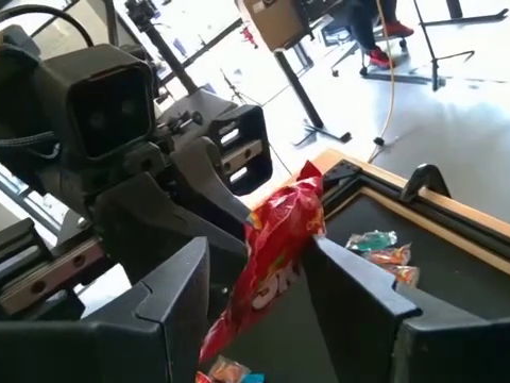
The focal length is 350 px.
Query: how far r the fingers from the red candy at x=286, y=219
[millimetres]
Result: 12 millimetres
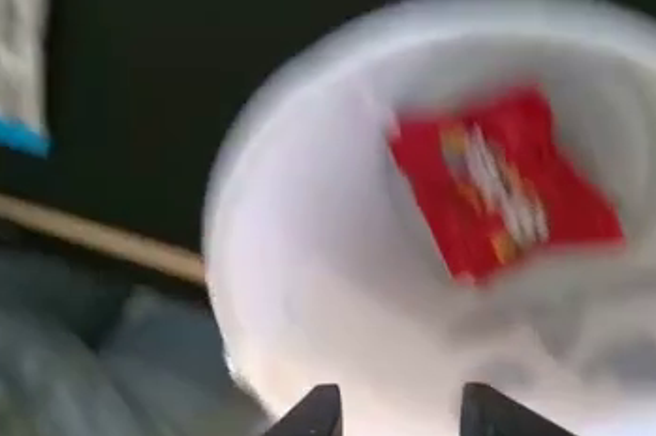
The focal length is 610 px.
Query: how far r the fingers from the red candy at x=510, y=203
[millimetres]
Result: 171 millimetres
